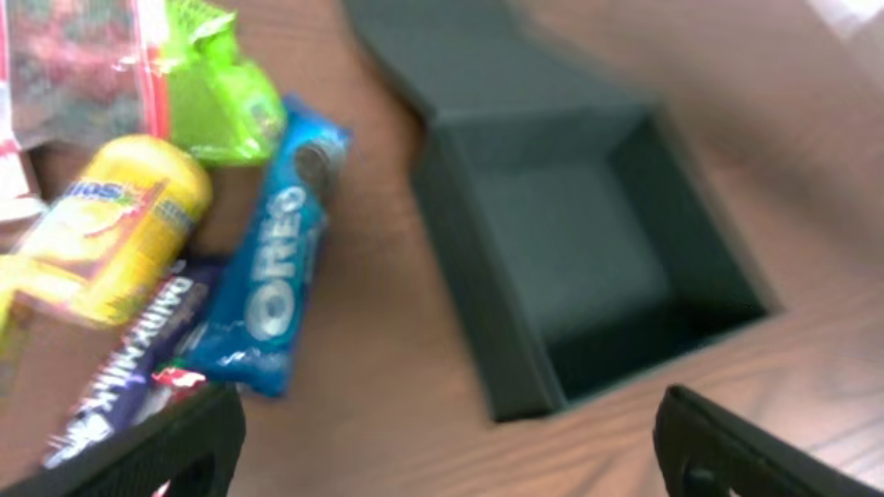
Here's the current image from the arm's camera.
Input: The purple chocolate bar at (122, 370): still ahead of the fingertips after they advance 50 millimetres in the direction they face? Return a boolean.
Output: true
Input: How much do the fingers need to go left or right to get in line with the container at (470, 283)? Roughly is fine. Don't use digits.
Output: right sixteen millimetres
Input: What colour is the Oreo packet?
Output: The Oreo packet is blue.
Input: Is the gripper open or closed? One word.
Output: Open
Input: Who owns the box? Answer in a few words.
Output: Can't tell from the photo.
